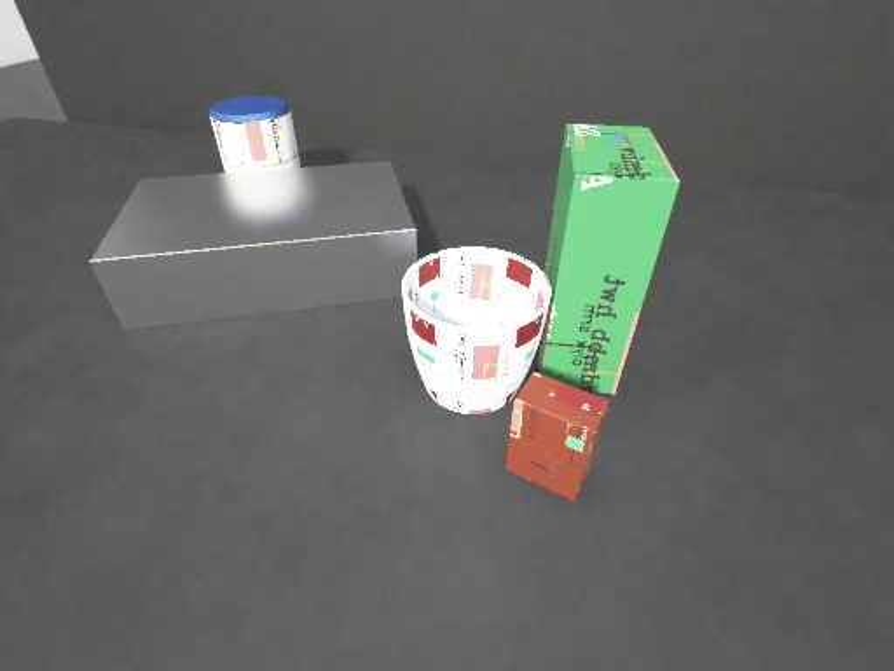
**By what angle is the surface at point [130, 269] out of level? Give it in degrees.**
90 deg.

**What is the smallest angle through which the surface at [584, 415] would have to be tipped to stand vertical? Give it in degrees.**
89 deg.

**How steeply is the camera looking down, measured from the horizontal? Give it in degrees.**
39 deg.

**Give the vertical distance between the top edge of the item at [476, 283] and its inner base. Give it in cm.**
7.6 cm.

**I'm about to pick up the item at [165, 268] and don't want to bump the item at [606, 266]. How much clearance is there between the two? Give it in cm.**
10.1 cm.

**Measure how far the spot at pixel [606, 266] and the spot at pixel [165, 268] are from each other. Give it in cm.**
30.6 cm.

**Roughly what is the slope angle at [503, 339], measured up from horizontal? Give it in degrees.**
88 deg.

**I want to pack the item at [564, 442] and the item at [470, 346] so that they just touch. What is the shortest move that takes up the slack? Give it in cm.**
1.8 cm.

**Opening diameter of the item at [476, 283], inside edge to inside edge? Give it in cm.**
8.5 cm.

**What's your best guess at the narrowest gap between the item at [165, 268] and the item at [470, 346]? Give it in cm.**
6.5 cm.

